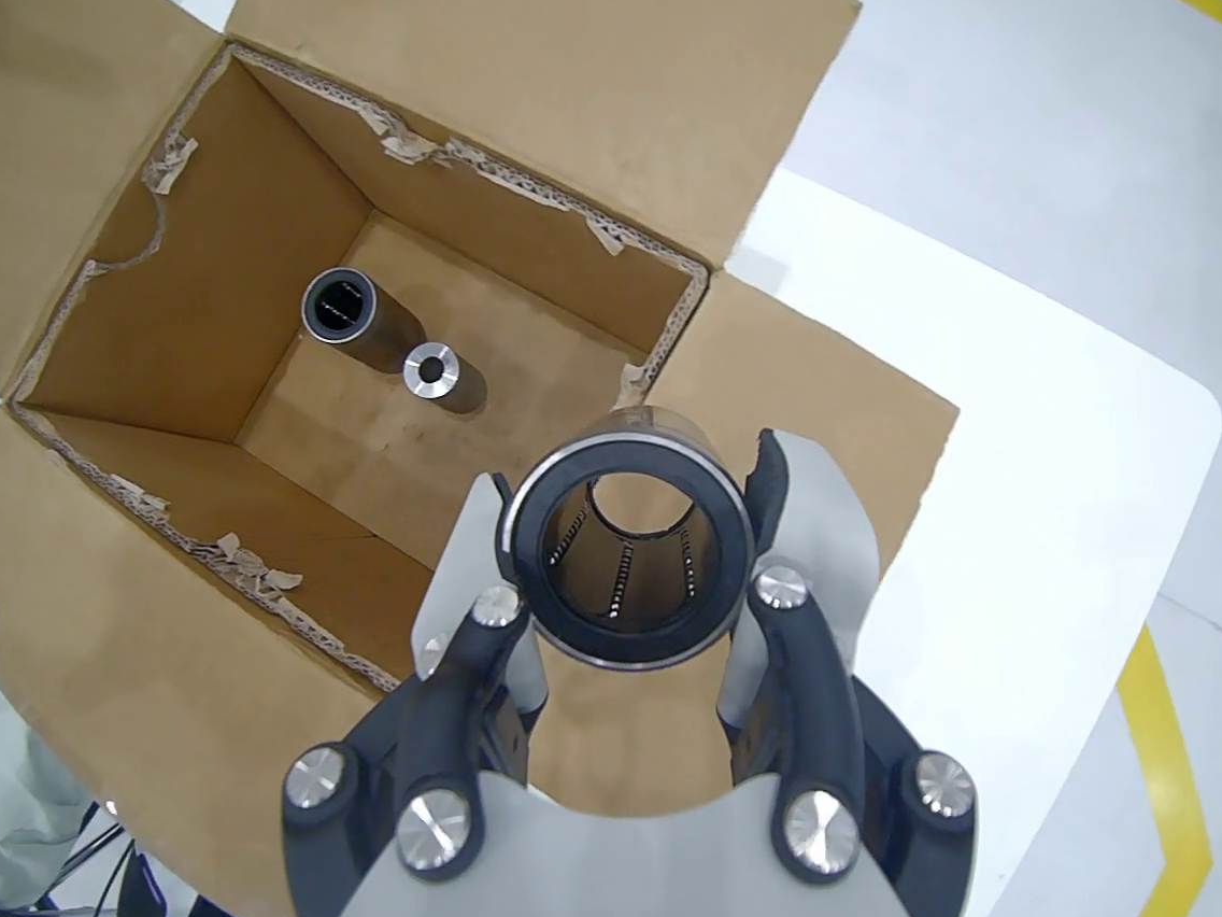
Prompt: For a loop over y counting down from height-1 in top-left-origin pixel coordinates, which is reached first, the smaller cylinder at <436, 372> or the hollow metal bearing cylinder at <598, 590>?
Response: the hollow metal bearing cylinder

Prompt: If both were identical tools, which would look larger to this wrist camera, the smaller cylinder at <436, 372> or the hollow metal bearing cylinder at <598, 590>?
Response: the hollow metal bearing cylinder

